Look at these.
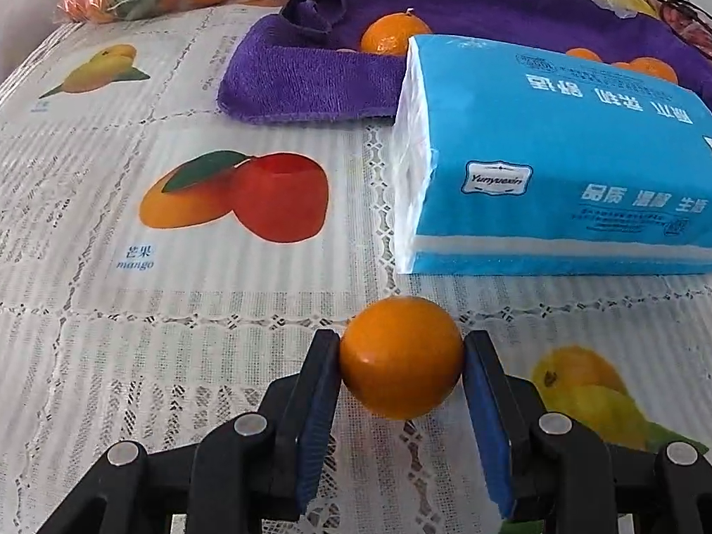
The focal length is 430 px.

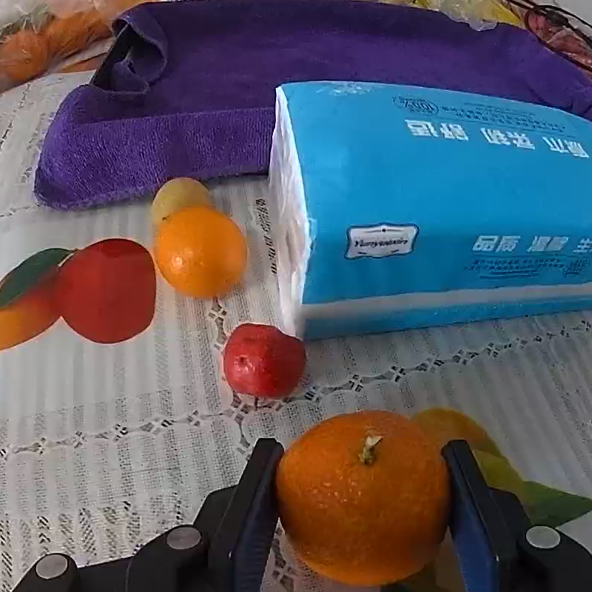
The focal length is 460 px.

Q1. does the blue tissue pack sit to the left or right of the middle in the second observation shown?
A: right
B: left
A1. A

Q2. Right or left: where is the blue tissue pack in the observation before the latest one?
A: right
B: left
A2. A

